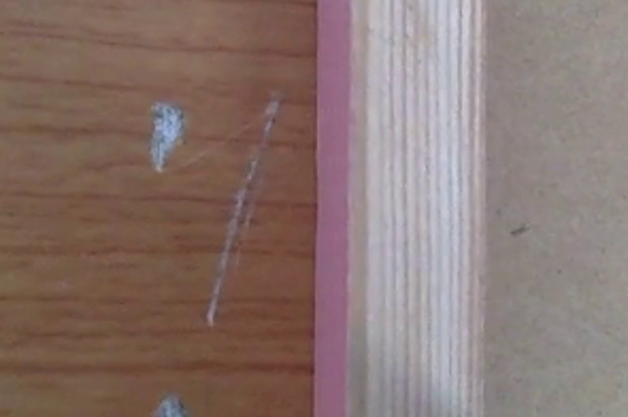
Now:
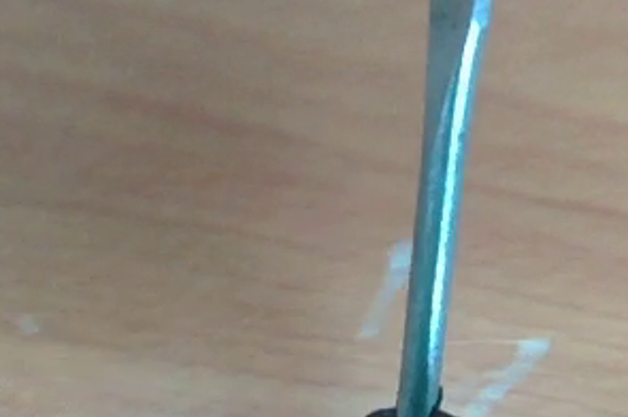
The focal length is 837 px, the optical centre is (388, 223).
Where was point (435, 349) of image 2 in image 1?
moved
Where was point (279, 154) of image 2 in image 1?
out of view
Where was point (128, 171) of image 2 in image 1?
out of view
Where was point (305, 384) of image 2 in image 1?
out of view
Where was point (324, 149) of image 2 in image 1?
out of view
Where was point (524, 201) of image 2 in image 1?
out of view
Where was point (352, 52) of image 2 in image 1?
out of view
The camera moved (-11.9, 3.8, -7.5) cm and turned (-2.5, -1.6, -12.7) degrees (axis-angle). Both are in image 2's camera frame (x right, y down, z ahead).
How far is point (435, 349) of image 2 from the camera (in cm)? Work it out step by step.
In image 1: it moved, so can't triangulate
Estimated depth ≈ 8.4 cm
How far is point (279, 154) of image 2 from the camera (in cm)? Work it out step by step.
In image 1: out of view, so can't triangulate
Estimated depth ≈ 14.9 cm
